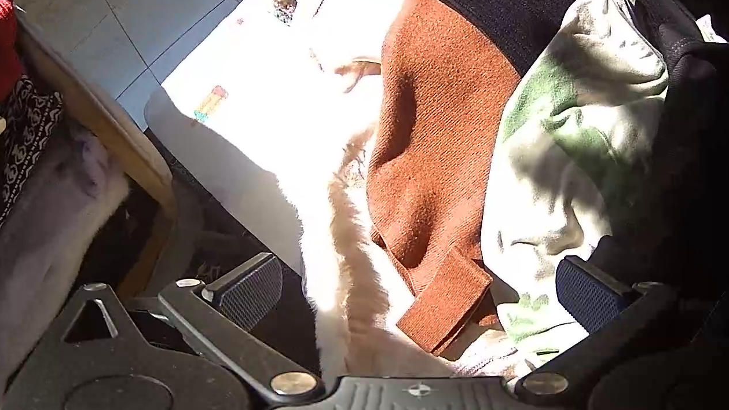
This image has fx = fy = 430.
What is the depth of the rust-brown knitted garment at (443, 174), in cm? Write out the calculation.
Real size ≈ 9.0 cm
Edge pixels: (371, 164), (486, 181)
Size in pixels = sqrt((486 - 371)^2 + (181 - 164)^2) = 116 px
Depth = focal length * real size / size in pixels = 430 * 9.0 / 116 = 33.4 cm
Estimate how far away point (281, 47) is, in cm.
43.9
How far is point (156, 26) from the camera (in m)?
0.990
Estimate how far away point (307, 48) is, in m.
0.371
